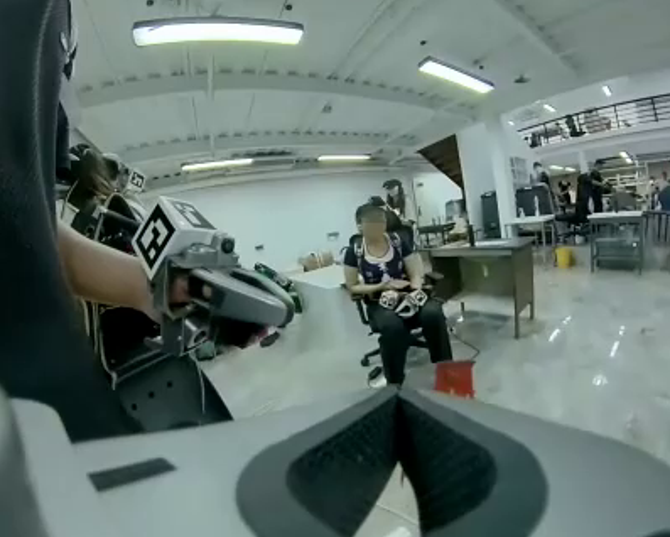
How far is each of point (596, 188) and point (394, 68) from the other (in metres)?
3.654

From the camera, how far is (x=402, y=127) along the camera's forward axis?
14.163ft

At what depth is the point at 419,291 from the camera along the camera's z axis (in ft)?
4.522

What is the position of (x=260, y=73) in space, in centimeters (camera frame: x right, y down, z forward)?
(-90.9, -207.5, 243.1)

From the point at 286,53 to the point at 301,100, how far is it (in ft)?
3.417

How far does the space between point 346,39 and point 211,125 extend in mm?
2294

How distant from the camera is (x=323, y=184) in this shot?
5.065m

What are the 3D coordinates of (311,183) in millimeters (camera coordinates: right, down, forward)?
(-506, -1681, 5035)

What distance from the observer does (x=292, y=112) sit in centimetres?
348.9

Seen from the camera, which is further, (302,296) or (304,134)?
(304,134)

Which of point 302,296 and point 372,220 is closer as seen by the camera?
point 372,220

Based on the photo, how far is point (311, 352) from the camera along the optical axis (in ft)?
8.148

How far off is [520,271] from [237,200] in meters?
4.842

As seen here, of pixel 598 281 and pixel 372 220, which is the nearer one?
pixel 372 220

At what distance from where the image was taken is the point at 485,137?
3834mm

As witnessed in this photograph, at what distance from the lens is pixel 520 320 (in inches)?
72.64

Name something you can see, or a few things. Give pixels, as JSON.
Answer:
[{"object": "tea bag", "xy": [456, 375]}]

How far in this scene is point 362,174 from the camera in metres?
5.087
